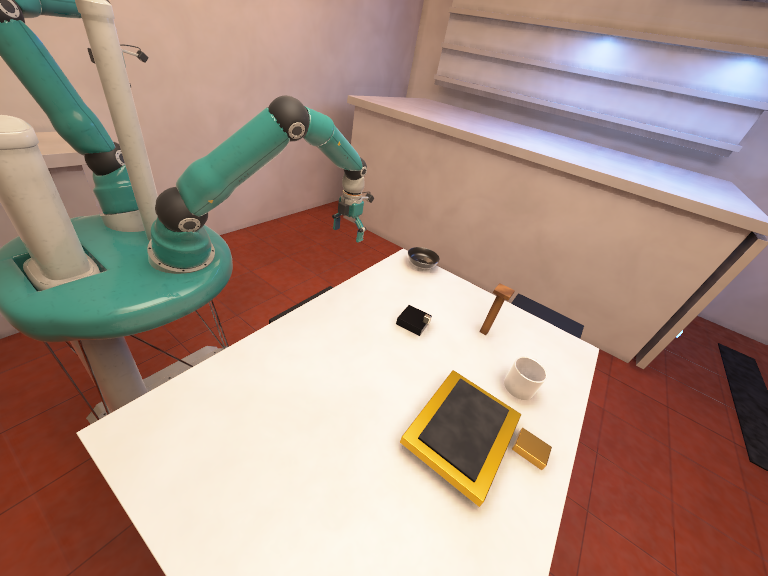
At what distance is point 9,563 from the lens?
102.8 centimetres

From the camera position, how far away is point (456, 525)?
24.80 inches

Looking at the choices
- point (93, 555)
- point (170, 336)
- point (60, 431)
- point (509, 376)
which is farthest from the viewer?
point (170, 336)

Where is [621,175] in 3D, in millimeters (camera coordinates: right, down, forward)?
(1458, -690, 1975)

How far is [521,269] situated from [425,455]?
2.149 meters

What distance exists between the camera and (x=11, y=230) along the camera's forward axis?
58.66 inches

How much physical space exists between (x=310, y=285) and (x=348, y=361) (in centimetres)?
160.4

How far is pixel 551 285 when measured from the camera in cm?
244.0

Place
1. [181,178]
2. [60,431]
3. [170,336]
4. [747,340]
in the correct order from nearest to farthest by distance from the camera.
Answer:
[181,178], [60,431], [170,336], [747,340]

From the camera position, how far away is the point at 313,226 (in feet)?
10.445

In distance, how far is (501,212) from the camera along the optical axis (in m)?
2.445

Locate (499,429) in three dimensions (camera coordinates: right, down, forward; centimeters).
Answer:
(27.3, 33.4, 75.9)

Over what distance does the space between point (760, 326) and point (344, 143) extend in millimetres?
4024

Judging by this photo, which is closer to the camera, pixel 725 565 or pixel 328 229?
pixel 725 565

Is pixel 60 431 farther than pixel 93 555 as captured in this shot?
Yes

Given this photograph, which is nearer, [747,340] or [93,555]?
[93,555]

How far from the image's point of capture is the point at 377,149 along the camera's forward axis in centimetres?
287.0

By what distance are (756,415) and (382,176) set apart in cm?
320.2

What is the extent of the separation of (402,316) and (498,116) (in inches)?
127.29

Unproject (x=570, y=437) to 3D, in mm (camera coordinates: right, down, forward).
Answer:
(483, 387, 834)

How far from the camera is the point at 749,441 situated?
6.346ft

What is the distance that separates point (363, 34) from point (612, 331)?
3.294 meters

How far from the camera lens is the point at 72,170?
1560 millimetres
